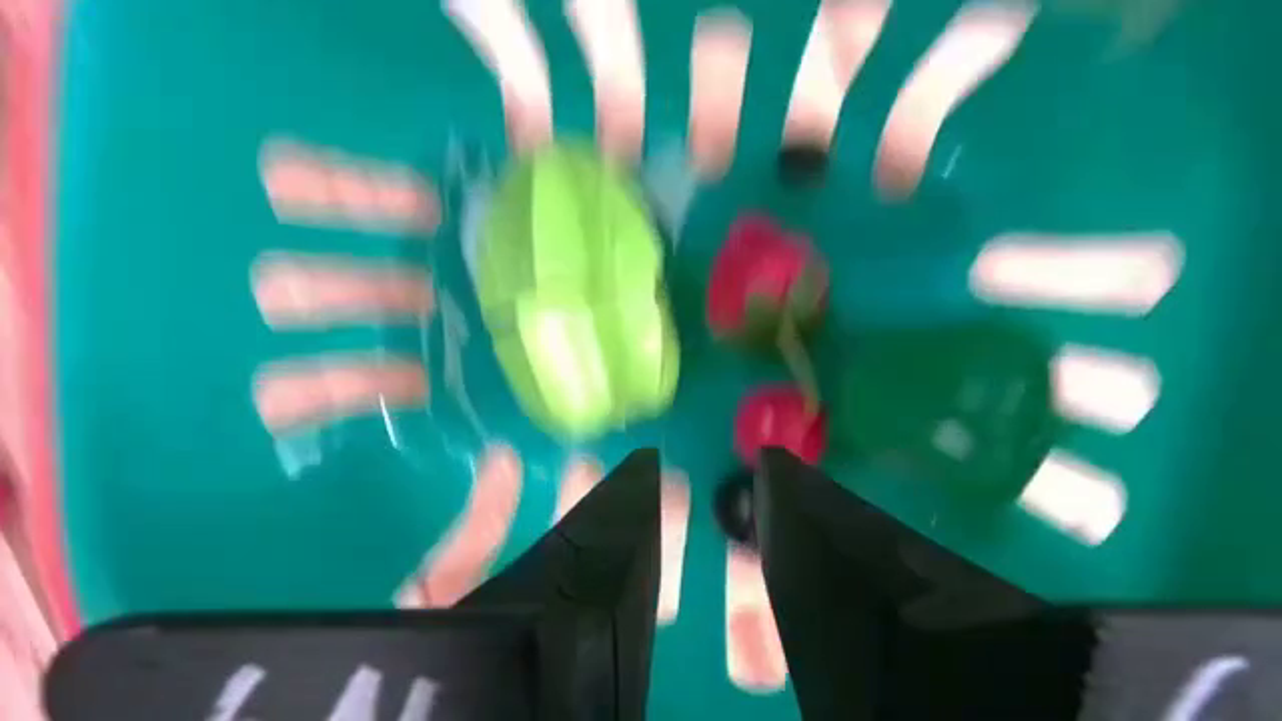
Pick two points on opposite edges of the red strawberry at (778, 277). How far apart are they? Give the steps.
Physical size ≈ 2.9 cm
Edges: (712, 277), (828, 277)
Apparent size = 828 − 712 = 116 px
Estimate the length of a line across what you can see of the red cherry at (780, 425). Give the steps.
Physical size ≈ 2.5 cm
Edges: (736, 425), (826, 425)
Apparent size = 826 − 736 = 90 px
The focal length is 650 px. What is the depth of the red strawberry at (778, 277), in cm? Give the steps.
Depth = focal length × physical size ÷ apparent size = 650 × 2.9 ÷ 116 = 16.2 cm
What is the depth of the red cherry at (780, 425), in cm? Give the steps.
Depth = focal length × physical size ÷ apparent size = 650 × 2.5 ÷ 90 = 18.1 cm
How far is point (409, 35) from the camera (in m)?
0.143
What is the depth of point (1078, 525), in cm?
15.0
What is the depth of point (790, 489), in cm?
8.7
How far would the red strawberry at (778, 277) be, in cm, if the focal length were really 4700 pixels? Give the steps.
Depth = focal length × physical size ÷ apparent size = 4700 × 2.9 ÷ 116 = 117.5 cm
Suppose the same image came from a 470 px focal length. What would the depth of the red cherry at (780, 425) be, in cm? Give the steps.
Depth = focal length × physical size ÷ apparent size = 470 × 2.5 ÷ 90 = 13.1 cm
